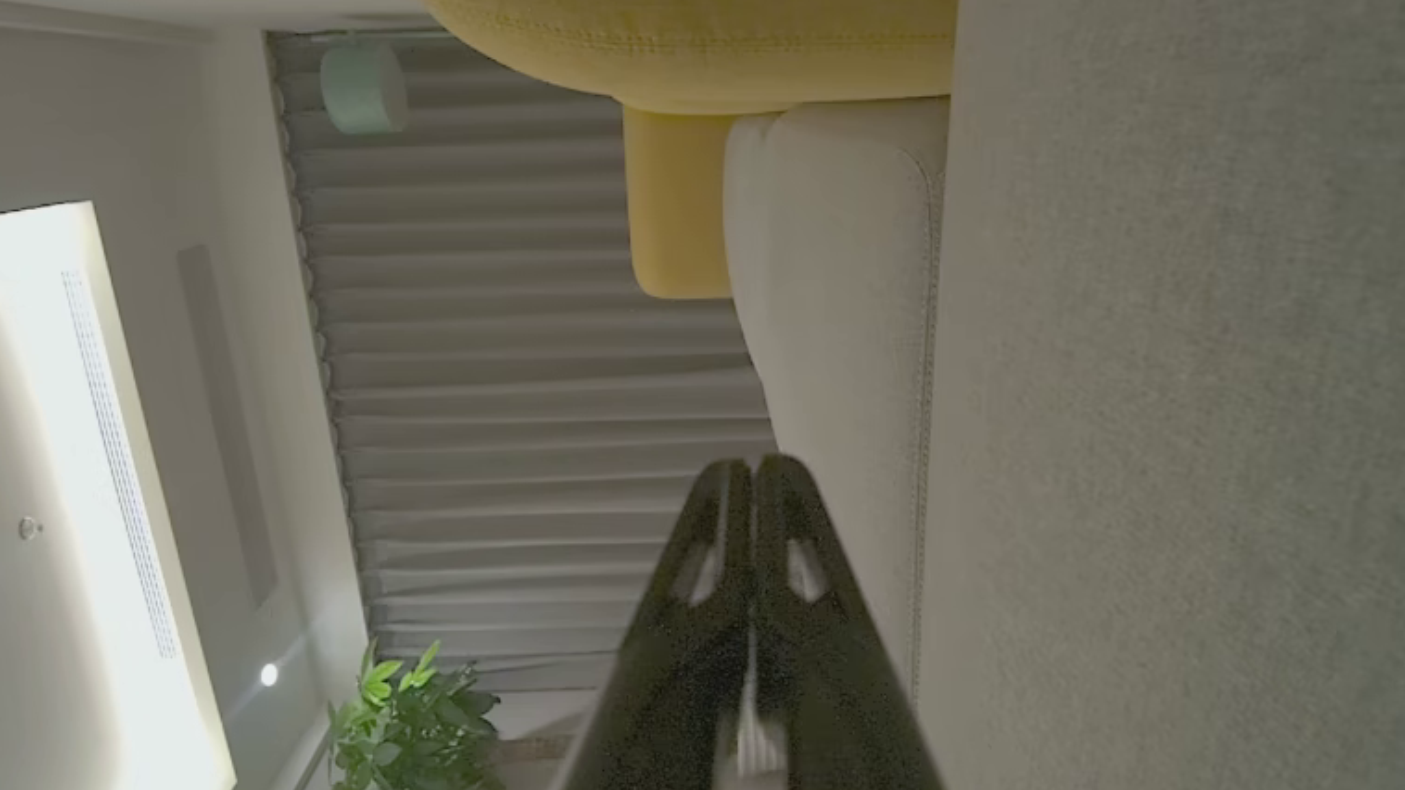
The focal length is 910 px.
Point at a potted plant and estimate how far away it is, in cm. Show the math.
Position in the image: (410, 731)
Edges: (330, 766), (493, 756)
Apparent span = √((493 - 330)² + (766 - 756)²) = 163 px
Real span ≈ 62.8 cm
Depth = focal length × real span / apparent span = 910 × 62.8 / 163 = 350.6 cm
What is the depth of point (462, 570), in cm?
431.6
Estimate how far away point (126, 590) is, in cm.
318.6
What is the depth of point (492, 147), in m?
3.747
